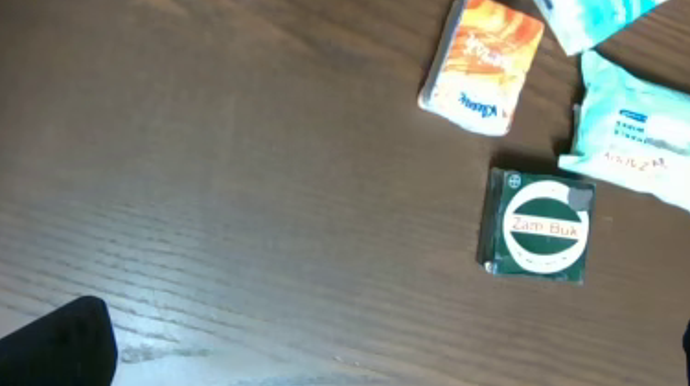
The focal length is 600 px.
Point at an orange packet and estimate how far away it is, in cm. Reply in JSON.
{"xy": [490, 39], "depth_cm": 35.1}
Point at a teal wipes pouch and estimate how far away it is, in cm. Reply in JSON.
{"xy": [657, 138], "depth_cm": 36.9}
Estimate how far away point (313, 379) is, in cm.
35.2
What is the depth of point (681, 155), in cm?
37.3
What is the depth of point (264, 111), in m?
0.350
